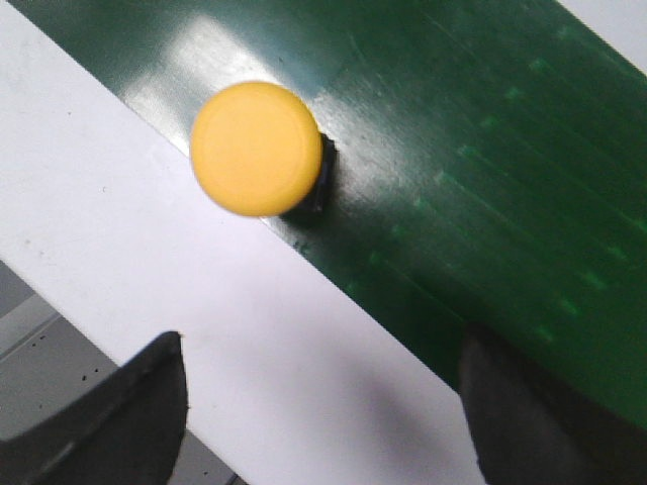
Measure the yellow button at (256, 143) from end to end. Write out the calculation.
Actual size ≈ 3.2 cm
Edge pixels: (256, 82), (256, 215)
Apparent size = 215 − 82 = 133 px
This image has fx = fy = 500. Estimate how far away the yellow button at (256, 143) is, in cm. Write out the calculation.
Distance from the camera = focal length × actual size / apparent size = 500 × 3.2 / 133 = 12.0 cm
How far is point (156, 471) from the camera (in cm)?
9.5
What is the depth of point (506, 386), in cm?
9.1
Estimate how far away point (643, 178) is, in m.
0.204
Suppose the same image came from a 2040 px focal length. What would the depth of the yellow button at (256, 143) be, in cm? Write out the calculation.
Distance from the camera = focal length × actual size / apparent size = 2040 × 3.2 / 133 = 49.1 cm
